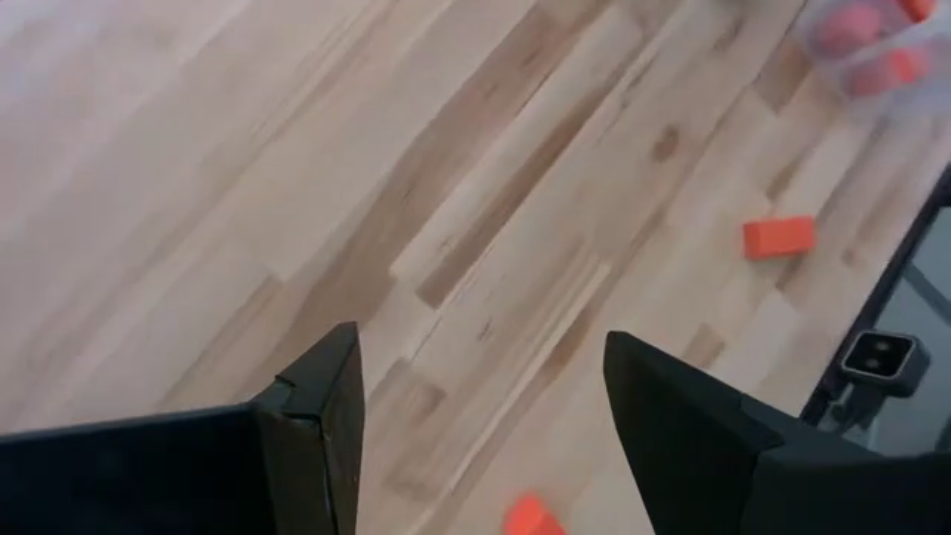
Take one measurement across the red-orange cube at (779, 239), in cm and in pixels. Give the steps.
True span ≈ 3.0 cm
Edges: (778, 218), (781, 254)
Apparent span = √((781 - 778)² + (254 - 218)²) = 36 px
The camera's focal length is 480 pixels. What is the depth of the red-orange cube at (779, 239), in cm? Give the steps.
Depth = focal length · true span / apparent span = 480 · 3.0 / 36 = 40.0 cm
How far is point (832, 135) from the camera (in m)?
0.43
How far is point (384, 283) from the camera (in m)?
0.33
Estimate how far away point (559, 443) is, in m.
0.36
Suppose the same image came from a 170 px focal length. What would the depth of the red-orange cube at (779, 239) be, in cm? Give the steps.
Depth = focal length · true span / apparent span = 170 · 3.0 / 36 = 14.2 cm
